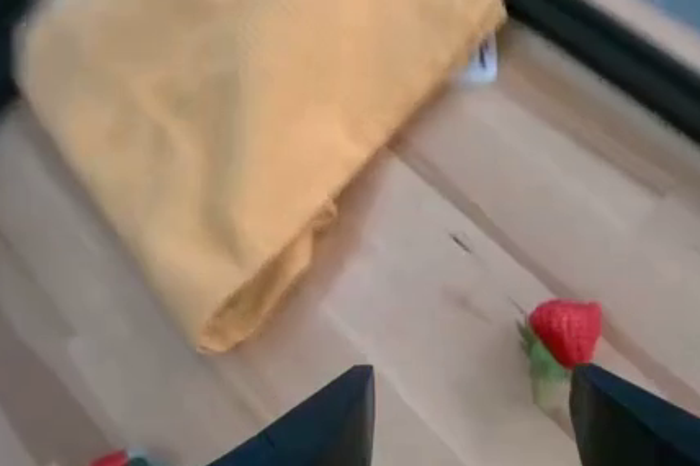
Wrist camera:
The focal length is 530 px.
Depth estimate for the red strawberry at (566, 319), please. (Unit: centimetres)

22.6

What width must the gripper clear to close on the red strawberry at (566, 319), in centimetres?

2.9

